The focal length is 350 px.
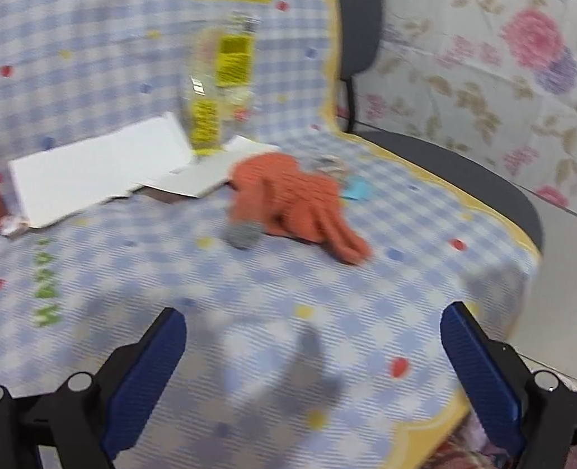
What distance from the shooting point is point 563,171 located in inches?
18.78

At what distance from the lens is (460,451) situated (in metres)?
0.18

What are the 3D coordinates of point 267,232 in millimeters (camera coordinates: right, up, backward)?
(-17, 2, -282)

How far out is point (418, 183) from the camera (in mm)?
390

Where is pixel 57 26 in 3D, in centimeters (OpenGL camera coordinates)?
(-24.7, 21.0, -25.0)

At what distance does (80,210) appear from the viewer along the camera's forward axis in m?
0.30

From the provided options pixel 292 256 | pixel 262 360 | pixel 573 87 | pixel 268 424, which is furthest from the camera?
pixel 573 87

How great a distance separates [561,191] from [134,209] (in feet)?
2.26

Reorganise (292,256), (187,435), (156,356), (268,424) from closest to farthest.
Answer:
(156,356), (187,435), (268,424), (292,256)

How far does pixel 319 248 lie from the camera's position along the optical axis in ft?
0.92

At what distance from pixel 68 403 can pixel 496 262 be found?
33.3cm

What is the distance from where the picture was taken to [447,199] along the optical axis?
362mm

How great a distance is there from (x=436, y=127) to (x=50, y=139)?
638mm

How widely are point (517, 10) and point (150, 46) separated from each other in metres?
0.58

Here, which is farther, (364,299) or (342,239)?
(342,239)

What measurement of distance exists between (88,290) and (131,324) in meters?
0.05

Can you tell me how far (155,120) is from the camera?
1.262 ft

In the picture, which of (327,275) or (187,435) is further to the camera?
(327,275)

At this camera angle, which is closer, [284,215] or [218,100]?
[284,215]

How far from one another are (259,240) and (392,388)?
152mm

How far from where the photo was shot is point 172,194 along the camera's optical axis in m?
0.34

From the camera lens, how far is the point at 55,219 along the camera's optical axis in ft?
0.92

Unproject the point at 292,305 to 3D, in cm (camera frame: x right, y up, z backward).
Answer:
(0.3, -4.6, -22.2)
